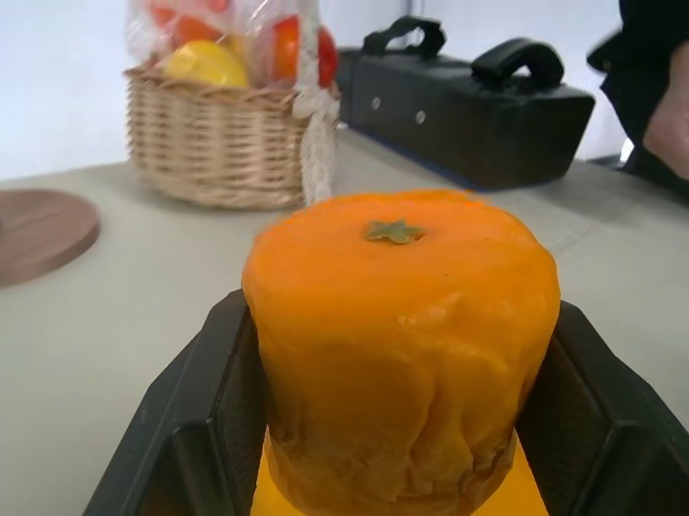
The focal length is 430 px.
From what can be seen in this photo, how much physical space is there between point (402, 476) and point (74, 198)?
394mm

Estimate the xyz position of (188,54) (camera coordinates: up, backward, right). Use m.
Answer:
(0.163, -0.334, -0.124)

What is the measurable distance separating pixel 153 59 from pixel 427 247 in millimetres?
373

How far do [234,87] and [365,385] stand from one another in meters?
0.32

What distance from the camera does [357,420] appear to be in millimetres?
65

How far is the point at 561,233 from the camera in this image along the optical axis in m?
0.42

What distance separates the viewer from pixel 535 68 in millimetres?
523

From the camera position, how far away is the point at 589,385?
0.206 feet

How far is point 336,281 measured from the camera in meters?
0.06

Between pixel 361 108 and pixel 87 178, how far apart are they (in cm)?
36.8

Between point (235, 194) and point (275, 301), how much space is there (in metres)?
0.33

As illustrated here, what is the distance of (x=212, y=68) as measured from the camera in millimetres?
337

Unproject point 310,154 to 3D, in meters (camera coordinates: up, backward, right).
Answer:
(0.093, -0.374, -0.030)

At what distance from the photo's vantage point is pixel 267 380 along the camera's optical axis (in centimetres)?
7.4

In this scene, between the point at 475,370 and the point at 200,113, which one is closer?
the point at 475,370

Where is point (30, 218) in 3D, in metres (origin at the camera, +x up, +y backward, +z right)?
(0.033, -0.334, -0.250)

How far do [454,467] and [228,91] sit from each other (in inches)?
13.10

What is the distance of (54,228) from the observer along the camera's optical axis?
327mm

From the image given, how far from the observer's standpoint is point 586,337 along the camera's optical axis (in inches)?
2.84

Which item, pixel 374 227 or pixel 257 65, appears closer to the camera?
pixel 374 227

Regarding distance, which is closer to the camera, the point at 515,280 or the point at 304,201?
the point at 515,280
